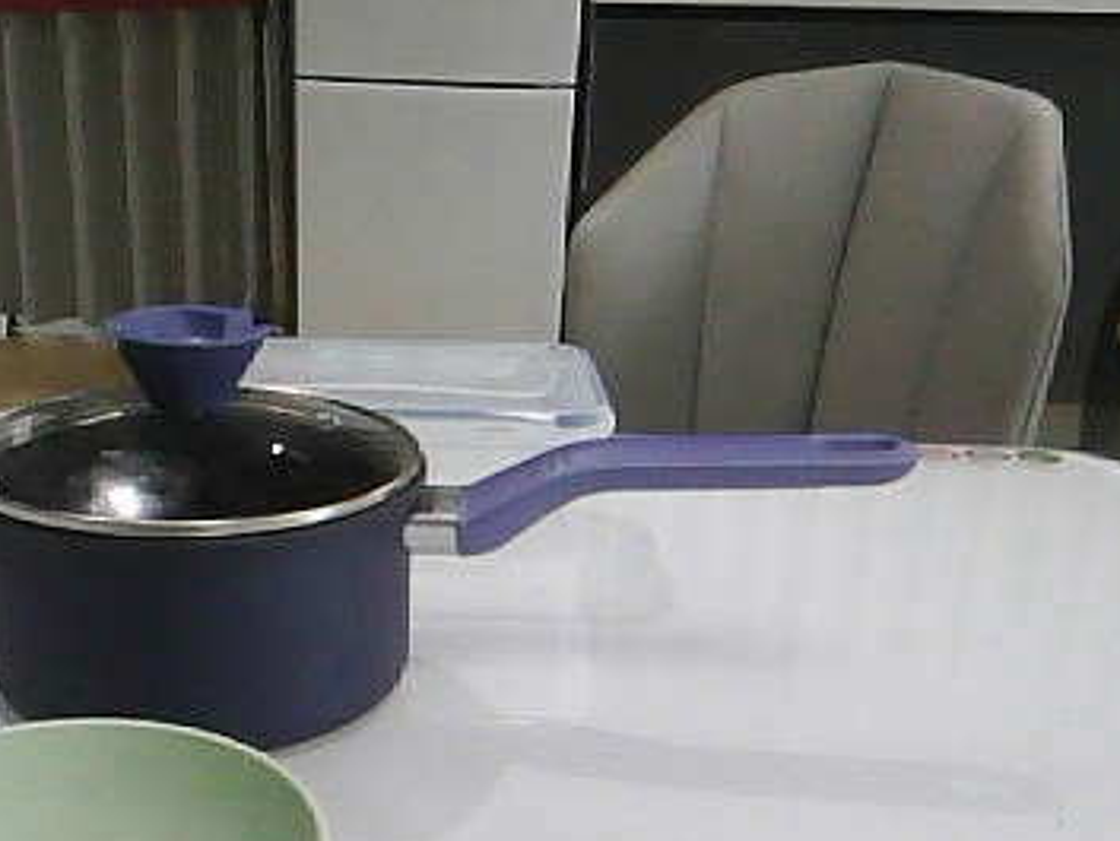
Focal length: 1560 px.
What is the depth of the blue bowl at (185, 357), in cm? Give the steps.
True size: about 4.0 cm
Opposite edges: (188, 306), (188, 414)
Size in the image = 414 - 306 = 108 px
Distance from the camera = focal length * true size / size in the image = 1560 * 4.0 / 108 = 57.8 cm
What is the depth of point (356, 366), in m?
0.799
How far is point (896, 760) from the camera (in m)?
0.560
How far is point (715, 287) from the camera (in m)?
1.626
